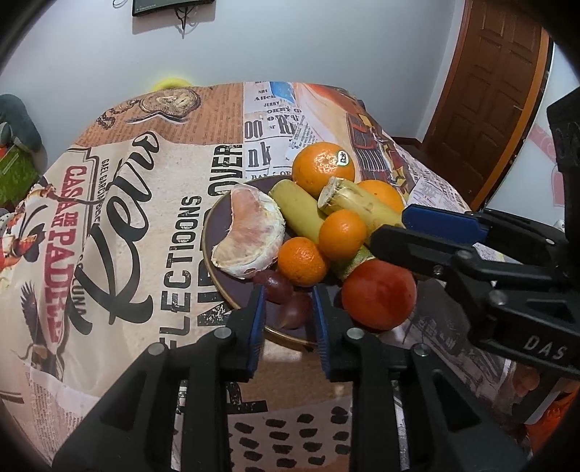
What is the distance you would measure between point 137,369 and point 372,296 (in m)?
0.122

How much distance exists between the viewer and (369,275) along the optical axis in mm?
129

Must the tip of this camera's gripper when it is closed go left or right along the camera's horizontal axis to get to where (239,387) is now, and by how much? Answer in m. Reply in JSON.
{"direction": "left", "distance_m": 0.034}

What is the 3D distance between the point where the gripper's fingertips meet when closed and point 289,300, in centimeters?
2.1

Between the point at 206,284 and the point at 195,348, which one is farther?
the point at 206,284

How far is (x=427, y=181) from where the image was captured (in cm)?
31.5

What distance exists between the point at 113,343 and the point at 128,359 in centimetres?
1.9

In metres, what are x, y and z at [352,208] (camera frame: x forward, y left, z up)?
(0.157, -0.045, 0.018)

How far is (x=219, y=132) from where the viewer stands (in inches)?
12.92

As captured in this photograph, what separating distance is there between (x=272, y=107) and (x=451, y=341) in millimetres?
459

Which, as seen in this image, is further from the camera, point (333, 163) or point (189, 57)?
point (189, 57)

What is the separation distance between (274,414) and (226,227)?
0.147 m

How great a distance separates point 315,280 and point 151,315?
0.129m

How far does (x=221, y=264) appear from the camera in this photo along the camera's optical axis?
145 millimetres

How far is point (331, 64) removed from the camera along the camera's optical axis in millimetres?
1068

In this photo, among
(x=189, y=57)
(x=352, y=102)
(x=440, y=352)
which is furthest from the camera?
(x=189, y=57)

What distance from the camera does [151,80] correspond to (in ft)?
2.486

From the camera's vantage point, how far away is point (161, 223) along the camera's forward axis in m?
0.198

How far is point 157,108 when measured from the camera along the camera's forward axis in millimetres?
305

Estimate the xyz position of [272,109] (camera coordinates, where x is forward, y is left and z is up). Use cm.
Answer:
(37.9, 3.6, 23.8)

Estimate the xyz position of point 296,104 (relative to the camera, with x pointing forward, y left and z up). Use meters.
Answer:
(0.395, -0.011, 0.262)

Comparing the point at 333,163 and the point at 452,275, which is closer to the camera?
the point at 452,275

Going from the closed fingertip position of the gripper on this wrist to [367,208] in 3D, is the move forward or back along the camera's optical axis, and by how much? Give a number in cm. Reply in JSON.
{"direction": "forward", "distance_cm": 2.5}

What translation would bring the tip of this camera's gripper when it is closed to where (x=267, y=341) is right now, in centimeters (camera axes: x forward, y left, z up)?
(1.3, 1.6, -4.0)

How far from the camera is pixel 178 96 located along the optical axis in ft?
1.184

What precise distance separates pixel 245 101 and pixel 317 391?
0.488 meters

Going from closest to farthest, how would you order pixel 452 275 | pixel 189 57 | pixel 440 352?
pixel 452 275 → pixel 440 352 → pixel 189 57
